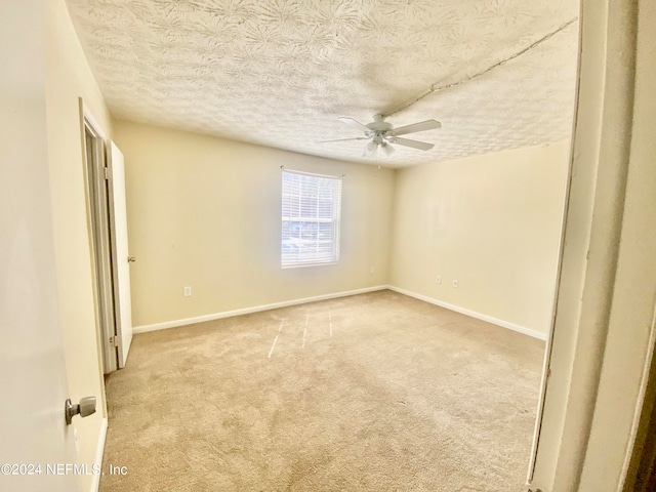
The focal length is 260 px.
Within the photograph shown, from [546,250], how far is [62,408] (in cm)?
399

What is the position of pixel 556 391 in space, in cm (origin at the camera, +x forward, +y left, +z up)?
(41, -36, -23)

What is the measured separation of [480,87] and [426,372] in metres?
2.32

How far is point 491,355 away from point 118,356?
11.5 ft

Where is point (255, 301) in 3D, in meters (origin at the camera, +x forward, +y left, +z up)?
(3.66, 1.01, -0.78)

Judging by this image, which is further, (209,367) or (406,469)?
(209,367)

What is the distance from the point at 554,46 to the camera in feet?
4.59

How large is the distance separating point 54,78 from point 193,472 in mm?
1953

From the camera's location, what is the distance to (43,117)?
0.59m

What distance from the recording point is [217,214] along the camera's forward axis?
10.7ft

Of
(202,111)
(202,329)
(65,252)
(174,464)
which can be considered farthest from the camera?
(202,329)

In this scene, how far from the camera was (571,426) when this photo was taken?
383mm

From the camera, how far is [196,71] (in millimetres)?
1728

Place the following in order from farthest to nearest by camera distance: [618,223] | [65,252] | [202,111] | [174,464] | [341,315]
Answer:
[341,315], [202,111], [174,464], [65,252], [618,223]

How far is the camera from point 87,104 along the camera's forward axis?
5.36 ft

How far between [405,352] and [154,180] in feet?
10.7

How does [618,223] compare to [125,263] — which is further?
[125,263]

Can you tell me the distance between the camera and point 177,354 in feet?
8.20

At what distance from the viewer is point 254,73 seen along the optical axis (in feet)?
5.64

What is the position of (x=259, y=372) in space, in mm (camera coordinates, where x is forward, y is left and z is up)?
(2256, 591, -1097)

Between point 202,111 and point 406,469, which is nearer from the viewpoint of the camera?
point 406,469

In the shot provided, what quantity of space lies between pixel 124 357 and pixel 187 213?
158 cm

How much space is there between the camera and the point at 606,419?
1.15ft
